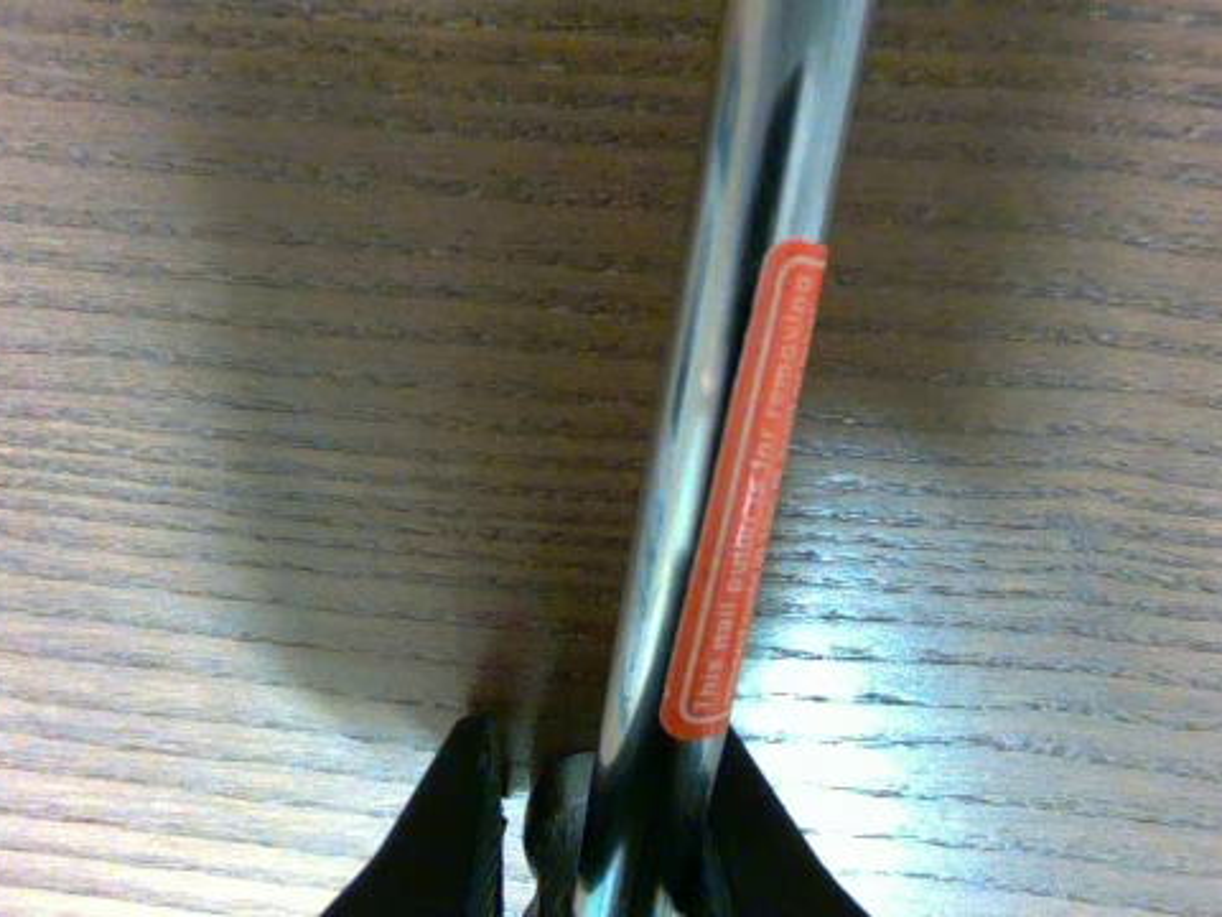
How much length does the orange-red label at pixel (x=729, y=561) have?
[A] 4 cm [B] 5 cm
[A] 4 cm
